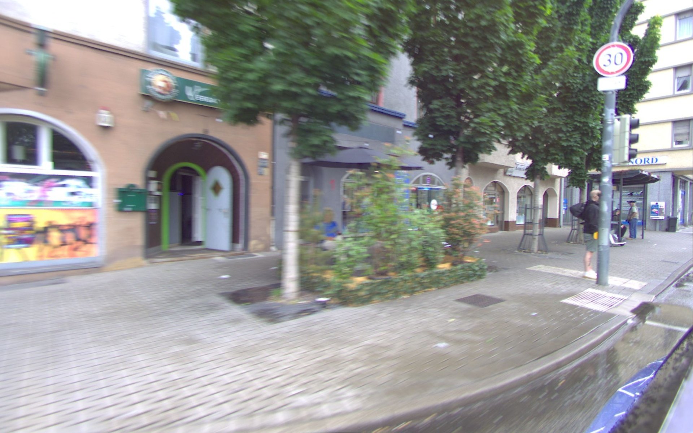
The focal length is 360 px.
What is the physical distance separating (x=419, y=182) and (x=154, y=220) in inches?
359

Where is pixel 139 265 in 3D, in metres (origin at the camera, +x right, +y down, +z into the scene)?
(-4.26, 1.07, 7.54)

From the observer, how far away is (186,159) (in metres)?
9.07

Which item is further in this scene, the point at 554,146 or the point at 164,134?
the point at 554,146

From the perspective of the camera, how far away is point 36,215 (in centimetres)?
668

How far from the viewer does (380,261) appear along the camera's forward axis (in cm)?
575

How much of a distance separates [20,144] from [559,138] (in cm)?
1382

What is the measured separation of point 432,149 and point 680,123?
23136mm

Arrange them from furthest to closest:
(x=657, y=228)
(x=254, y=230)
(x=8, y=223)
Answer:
(x=657, y=228)
(x=254, y=230)
(x=8, y=223)

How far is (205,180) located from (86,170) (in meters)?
2.74

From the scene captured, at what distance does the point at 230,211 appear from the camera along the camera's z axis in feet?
29.3

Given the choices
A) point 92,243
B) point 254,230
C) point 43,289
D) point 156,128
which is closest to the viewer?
point 43,289

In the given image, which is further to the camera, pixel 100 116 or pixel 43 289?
pixel 100 116

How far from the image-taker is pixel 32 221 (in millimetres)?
6643

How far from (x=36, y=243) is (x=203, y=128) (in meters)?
3.90

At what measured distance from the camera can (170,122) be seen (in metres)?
7.92

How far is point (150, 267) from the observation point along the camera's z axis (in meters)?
7.30

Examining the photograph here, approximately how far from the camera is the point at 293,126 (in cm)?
529

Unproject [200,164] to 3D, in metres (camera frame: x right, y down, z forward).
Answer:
(-3.68, -1.21, 9.36)

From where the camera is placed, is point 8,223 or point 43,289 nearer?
point 43,289

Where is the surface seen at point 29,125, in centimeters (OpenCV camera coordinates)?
(-575, -154, 660)

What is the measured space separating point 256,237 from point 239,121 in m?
4.42

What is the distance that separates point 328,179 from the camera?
10.8 metres
